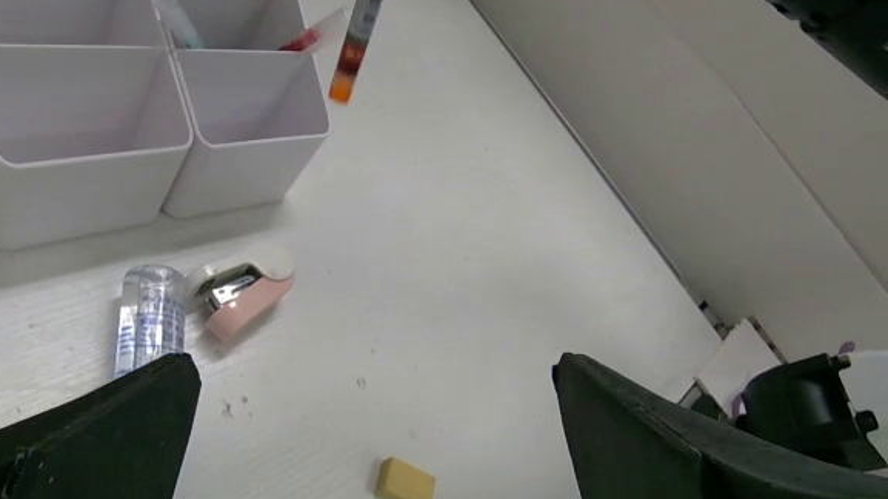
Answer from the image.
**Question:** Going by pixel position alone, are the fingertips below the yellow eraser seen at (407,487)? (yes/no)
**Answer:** No.

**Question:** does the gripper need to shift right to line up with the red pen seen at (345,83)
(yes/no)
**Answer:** No.

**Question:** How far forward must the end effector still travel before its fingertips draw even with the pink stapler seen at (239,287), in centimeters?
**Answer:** That'd be 14.2 cm.

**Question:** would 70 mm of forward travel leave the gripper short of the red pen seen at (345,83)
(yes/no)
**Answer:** Yes.

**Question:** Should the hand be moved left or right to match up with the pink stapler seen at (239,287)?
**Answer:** The pink stapler seen at (239,287)? left.

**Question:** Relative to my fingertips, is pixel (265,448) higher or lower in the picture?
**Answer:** Pixel (265,448) is lower in the picture.

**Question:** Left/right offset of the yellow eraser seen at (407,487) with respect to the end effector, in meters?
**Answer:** About 0.010 m right, I think.

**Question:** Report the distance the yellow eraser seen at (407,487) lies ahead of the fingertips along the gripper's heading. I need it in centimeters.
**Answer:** 5.5 cm along the approach axis.

